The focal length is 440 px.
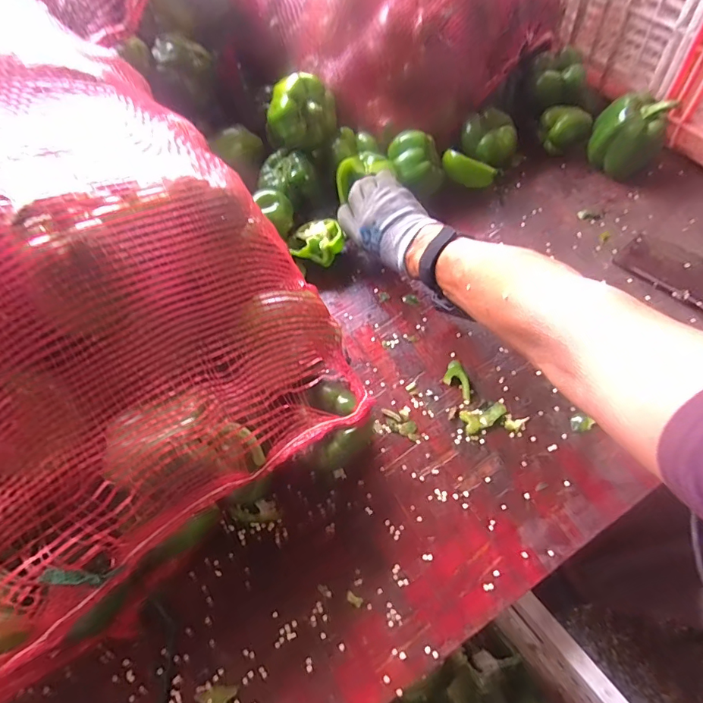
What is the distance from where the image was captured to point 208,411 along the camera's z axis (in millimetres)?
307

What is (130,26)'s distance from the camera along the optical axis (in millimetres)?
550

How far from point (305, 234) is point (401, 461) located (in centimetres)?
31.2

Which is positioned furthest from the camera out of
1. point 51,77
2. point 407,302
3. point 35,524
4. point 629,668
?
point 629,668

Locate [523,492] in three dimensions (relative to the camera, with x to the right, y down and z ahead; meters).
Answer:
(0.164, 0.134, 0.421)

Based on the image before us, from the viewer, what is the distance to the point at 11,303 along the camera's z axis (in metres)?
0.263

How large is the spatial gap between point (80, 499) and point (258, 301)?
0.589ft

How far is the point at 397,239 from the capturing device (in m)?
0.490

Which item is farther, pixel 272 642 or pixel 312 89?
pixel 312 89

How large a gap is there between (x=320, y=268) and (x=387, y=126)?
232 millimetres

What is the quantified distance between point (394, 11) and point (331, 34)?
0.294 ft

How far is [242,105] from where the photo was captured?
0.709 m

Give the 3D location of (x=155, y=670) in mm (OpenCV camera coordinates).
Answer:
(-162, 264, 364)

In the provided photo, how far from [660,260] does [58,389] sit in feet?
2.109

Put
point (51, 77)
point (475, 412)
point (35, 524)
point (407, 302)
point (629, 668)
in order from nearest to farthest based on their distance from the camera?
1. point (35, 524)
2. point (51, 77)
3. point (475, 412)
4. point (407, 302)
5. point (629, 668)

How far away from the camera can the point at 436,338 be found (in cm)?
51.6

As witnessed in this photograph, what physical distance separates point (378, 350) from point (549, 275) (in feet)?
0.751

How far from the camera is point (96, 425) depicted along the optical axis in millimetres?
280

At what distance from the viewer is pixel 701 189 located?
611 millimetres

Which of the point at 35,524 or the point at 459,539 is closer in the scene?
the point at 35,524

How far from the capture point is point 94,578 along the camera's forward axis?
0.283 meters

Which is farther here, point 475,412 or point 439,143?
point 439,143

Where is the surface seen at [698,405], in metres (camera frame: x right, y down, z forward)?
(0.174, 0.027, 0.222)
